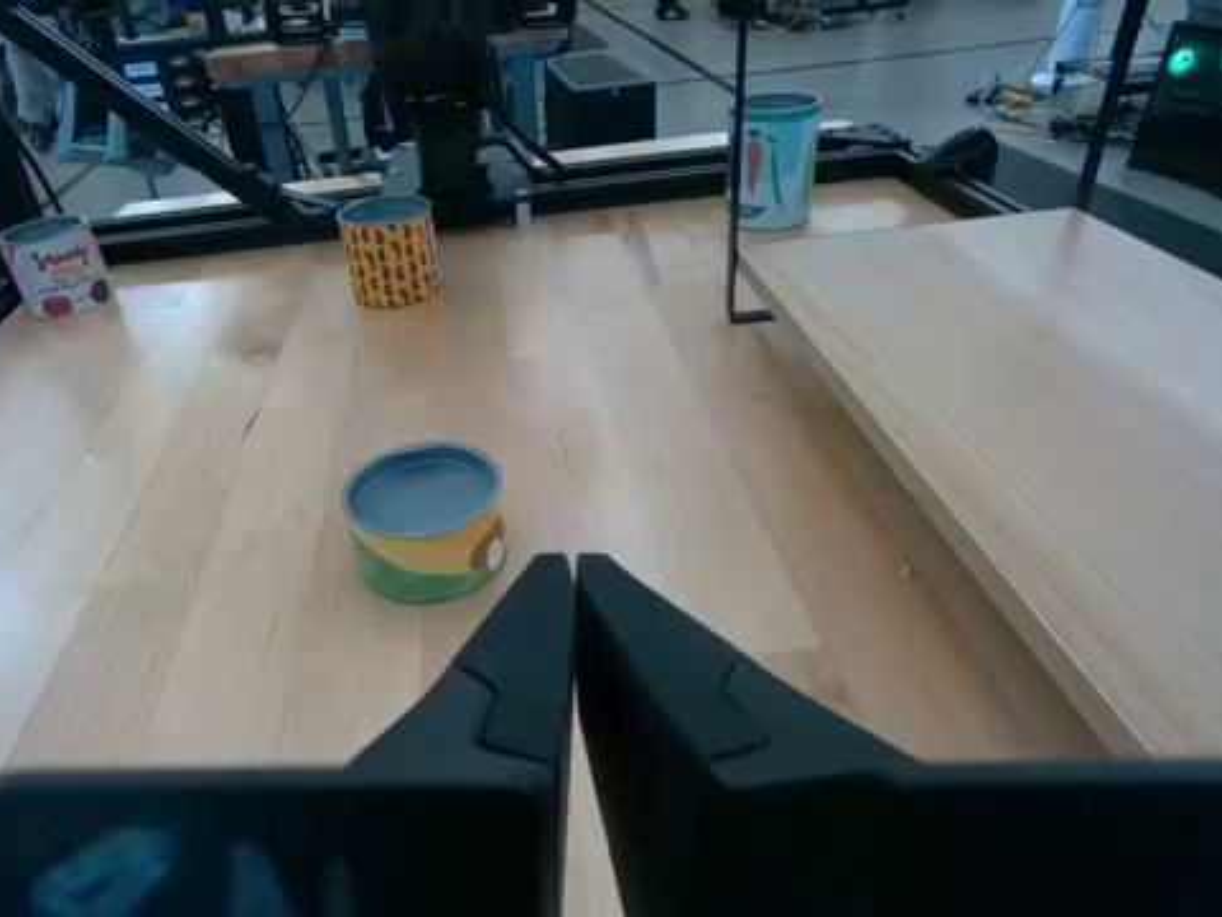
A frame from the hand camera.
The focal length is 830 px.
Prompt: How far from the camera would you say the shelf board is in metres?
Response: 0.335

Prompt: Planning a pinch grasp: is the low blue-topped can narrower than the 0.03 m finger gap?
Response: nope

